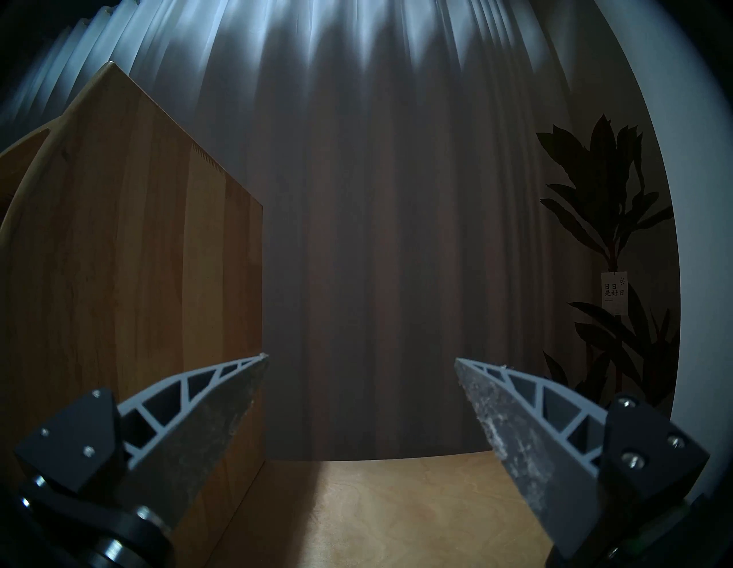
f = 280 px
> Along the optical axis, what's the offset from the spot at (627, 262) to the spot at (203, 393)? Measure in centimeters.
-85 centimeters
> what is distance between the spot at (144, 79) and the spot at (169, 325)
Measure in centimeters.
144 centimeters
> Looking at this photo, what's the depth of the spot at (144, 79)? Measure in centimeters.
96 centimeters
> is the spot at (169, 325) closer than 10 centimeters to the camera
No
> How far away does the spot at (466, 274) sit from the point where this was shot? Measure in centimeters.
95 centimeters
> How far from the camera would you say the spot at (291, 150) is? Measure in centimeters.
98 centimeters
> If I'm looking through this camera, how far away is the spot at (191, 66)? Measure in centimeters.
100 centimeters
